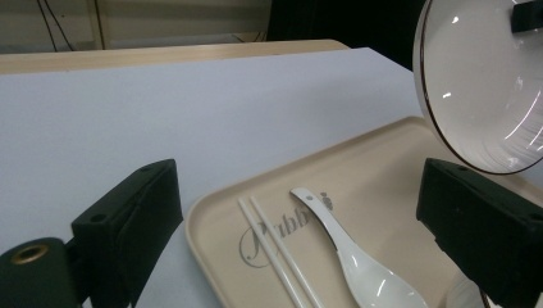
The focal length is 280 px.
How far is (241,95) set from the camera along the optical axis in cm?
36.5

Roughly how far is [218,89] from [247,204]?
19.2 centimetres

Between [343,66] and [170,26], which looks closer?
[343,66]

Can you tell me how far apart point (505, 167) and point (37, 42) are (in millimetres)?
1575

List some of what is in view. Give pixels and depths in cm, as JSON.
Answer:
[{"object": "tray", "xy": [384, 159], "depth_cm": 32.4}, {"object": "white spoon", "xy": [357, 270], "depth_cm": 19.4}, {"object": "white chopsticks", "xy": [287, 282], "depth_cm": 18.5}]

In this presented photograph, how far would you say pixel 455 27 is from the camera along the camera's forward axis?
23.1 cm

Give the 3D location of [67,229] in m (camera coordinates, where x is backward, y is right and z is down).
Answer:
(-0.185, -0.138, 0.050)

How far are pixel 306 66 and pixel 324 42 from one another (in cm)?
24.7

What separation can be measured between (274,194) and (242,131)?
94 millimetres

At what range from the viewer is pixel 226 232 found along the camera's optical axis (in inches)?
8.12

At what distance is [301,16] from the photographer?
1455 mm

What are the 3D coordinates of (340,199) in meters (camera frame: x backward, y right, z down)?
(-0.258, 0.063, 0.042)

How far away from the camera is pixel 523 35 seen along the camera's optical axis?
9.60 inches

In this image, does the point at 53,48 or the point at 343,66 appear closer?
the point at 343,66

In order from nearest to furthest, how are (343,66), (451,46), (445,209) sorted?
(445,209) < (451,46) < (343,66)

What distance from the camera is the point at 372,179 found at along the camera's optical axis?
29.2 centimetres

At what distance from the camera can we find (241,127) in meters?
0.313

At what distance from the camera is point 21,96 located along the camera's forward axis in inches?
10.70
